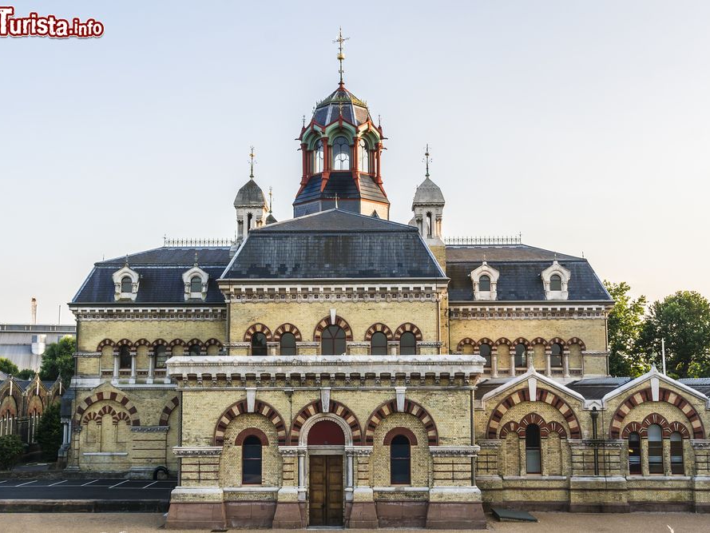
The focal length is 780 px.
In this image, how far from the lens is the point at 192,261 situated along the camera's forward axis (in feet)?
161

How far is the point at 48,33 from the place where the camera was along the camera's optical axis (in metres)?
31.8

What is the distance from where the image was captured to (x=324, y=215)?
143ft

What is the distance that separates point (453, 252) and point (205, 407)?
81.6 ft

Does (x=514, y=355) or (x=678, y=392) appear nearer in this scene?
(x=678, y=392)

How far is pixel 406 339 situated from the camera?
127 feet

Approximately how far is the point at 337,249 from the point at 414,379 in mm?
11551

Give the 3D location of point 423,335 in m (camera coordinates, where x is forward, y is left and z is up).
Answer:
(38.54, -3.38, -3.38)

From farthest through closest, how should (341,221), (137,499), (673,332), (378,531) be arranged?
(673,332) > (341,221) > (137,499) > (378,531)

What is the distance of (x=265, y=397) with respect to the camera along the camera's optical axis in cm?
2986

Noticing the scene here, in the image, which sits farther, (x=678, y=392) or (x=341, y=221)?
(x=341, y=221)

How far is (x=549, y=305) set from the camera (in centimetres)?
4548

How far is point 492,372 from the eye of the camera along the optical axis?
149 ft

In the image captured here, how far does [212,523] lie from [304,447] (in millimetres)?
4353

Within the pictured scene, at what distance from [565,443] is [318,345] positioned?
12498 mm

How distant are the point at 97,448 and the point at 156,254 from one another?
1306 cm

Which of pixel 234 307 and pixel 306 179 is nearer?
pixel 234 307

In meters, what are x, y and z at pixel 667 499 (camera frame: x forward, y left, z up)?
(32.92, -13.05, -9.72)

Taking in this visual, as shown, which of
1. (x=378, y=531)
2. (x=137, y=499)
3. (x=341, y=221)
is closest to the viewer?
(x=378, y=531)

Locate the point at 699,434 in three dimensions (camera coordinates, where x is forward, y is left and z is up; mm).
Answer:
(33266, -14522, -7078)

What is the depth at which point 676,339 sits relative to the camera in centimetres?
6504

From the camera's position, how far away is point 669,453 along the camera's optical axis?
1312 inches

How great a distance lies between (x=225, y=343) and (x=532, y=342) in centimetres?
1761
